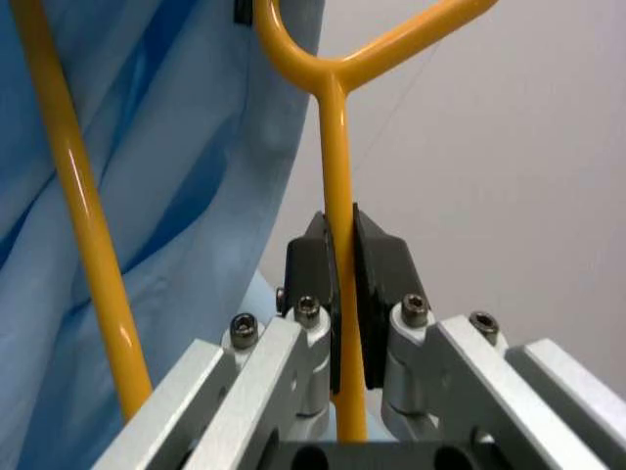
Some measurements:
I'd like the distance from the camera to the yellow bar @ x=337, y=225.
12.3 cm.
I'd like the distance from the camera to pixel x=368, y=70.
12.6 cm.
I'd like the distance from the camera to pixel x=351, y=247.
12.3 cm.
I'd like the distance from the camera to pixel x=366, y=69.
12.6 cm.
I'd like the distance from the camera to pixel x=500, y=311.
61.8 cm.
I'd like the distance from the camera to pixel x=284, y=60.
12.9 cm.
6 cm: is pixel x=327, y=154 farther than that from the camera?
Yes.
